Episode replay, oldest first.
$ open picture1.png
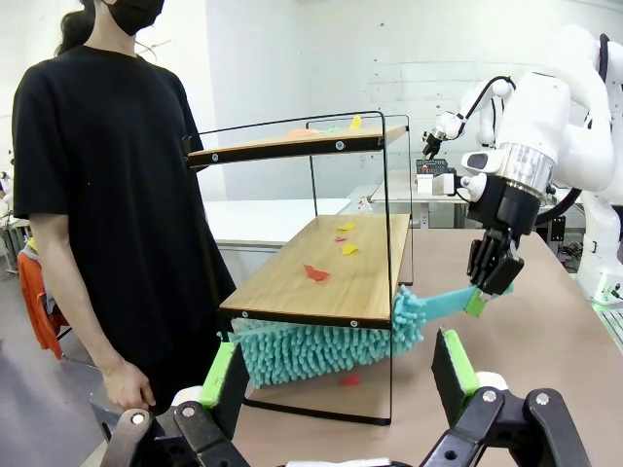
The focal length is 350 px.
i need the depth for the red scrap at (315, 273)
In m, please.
The distance from the camera to the red scrap at (315, 273) is 0.46 metres.
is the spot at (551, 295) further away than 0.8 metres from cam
No.
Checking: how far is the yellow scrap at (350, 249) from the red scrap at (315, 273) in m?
The yellow scrap at (350, 249) and the red scrap at (315, 273) are 0.10 metres apart.
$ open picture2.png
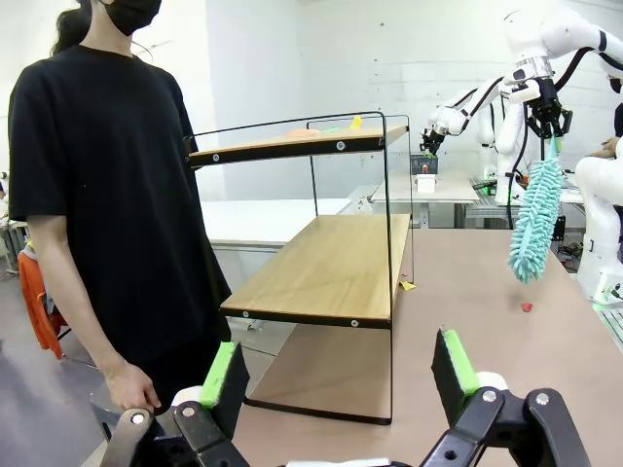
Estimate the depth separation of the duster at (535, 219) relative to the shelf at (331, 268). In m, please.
The additional distance from the camera to the duster at (535, 219), beyond the shelf at (331, 268), is 0.11 metres.
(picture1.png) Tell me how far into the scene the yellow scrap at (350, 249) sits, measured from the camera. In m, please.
The camera sees the yellow scrap at (350, 249) at a depth of 0.54 metres.
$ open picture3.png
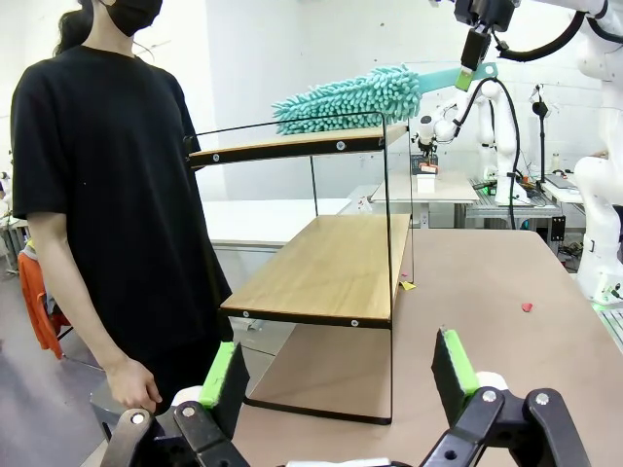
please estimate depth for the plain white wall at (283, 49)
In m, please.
The image puts the plain white wall at (283, 49) at a depth of 2.82 metres.
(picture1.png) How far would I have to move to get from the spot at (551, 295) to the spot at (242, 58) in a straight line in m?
Straight-line distance, the spot at (551, 295) to the spot at (242, 58): 2.27 metres.
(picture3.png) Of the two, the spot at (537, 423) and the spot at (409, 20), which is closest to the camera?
In the depth comparison of the spot at (537, 423) and the spot at (409, 20), the closer one is the spot at (537, 423).
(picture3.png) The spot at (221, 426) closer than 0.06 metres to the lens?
No.
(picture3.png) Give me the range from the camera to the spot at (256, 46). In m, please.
The spot at (256, 46) appears at a camera distance of 2.31 metres.
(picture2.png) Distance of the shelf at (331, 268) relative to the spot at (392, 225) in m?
The Euclidean distance from the spot at (392, 225) to the shelf at (331, 268) measures 0.20 metres.
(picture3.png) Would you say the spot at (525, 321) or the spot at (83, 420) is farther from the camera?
For the spot at (525, 321) versus the spot at (83, 420), the deeper object is the spot at (83, 420).
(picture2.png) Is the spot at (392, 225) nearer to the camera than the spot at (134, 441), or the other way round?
Looking at the spot at (134, 441) and the spot at (392, 225), what sits nearer the lens is the spot at (134, 441).
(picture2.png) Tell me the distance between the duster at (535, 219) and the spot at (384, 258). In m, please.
distance from the duster at (535, 219) to the spot at (384, 258) is roughly 0.35 metres
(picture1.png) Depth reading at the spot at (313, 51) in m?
The depth at the spot at (313, 51) is 3.32 metres.
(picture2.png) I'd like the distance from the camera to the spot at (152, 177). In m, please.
The range from the camera to the spot at (152, 177) is 0.59 metres.
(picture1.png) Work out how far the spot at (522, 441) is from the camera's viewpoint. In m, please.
The distance between the lens and the spot at (522, 441) is 0.08 metres.
